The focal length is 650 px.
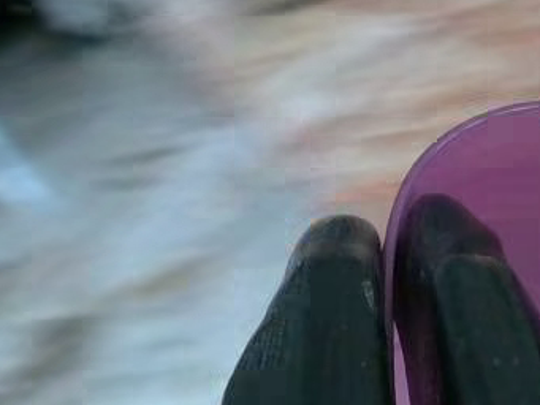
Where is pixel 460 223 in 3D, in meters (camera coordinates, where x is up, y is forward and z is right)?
(-0.003, 0.085, 0.026)

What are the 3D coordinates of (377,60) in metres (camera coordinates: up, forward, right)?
(0.093, 0.416, 0.071)

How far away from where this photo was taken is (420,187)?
0.380 ft

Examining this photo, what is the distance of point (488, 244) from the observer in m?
0.081

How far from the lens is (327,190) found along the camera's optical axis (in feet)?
1.075

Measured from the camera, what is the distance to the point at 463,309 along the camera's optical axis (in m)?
0.064

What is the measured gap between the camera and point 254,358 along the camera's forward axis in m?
0.066

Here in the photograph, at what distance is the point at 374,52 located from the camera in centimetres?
42.8

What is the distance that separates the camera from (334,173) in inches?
13.25

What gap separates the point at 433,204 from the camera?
0.094 metres

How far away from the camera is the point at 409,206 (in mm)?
107
